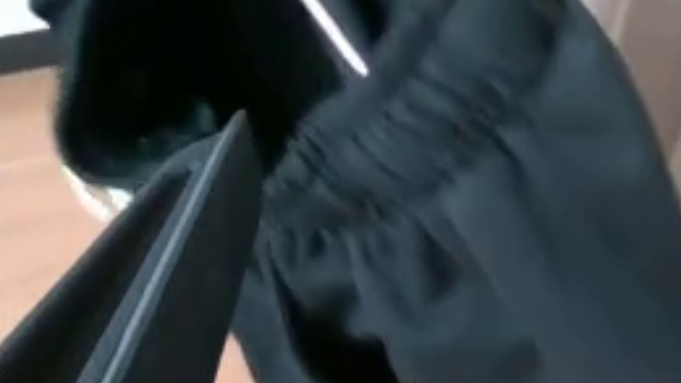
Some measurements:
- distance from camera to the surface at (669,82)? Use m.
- 0.815 meters
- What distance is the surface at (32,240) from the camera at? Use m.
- 1.435 meters
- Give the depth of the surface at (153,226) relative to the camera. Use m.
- 0.141 meters
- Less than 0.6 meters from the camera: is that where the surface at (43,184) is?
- no
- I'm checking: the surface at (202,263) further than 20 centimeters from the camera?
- no
